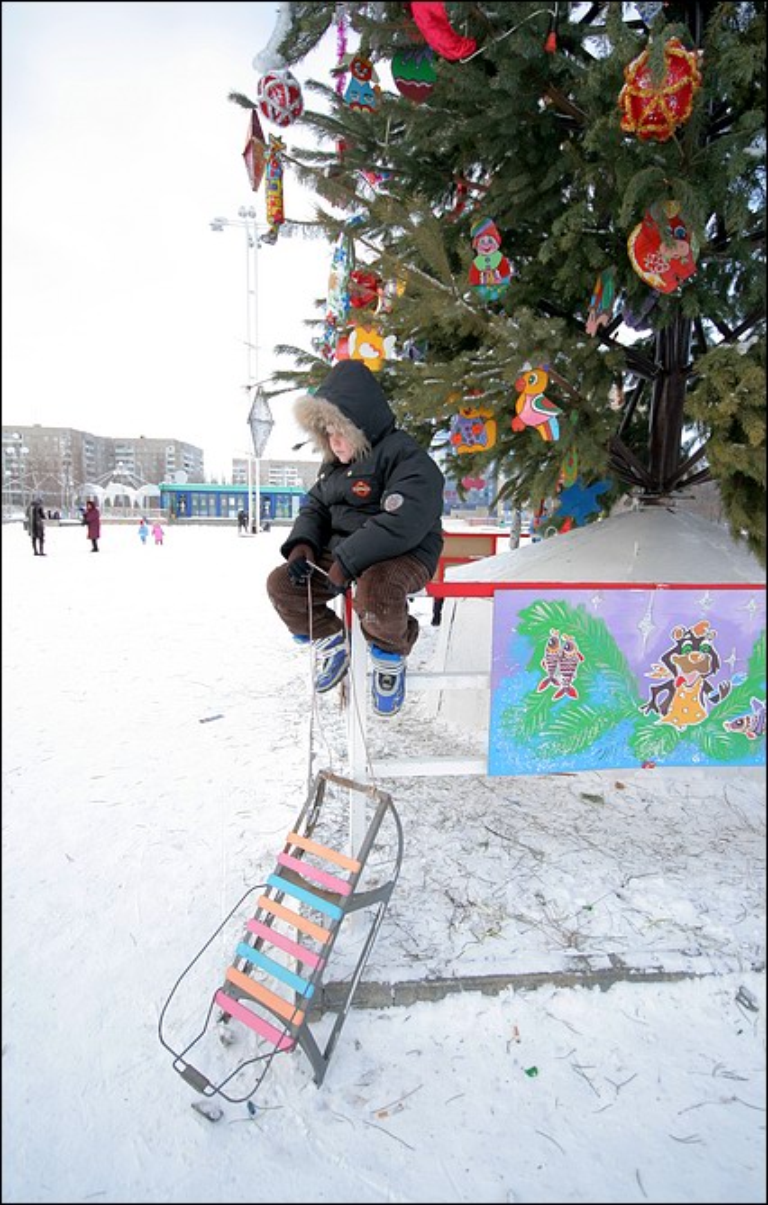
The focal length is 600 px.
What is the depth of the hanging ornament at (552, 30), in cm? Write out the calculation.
Endpoints: (556, 0), (551, 54)
Actual span ≈ 18.9 cm
Apparent span = √((556 - 551)² + (54 - 0)²) = 54 px
Depth = focal length · actual span / apparent span = 600 · 18.9 / 54 = 210.0 cm
